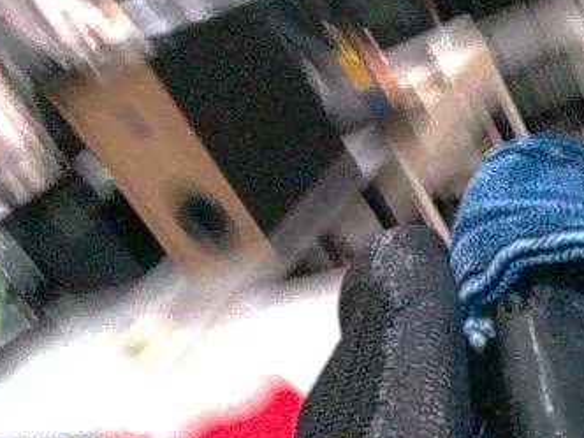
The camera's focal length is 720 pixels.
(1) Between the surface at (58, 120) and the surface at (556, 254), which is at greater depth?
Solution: The surface at (58, 120)
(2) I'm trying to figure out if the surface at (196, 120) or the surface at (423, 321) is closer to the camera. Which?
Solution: The surface at (423, 321)
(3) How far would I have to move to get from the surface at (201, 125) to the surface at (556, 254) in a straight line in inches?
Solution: 35.0 inches
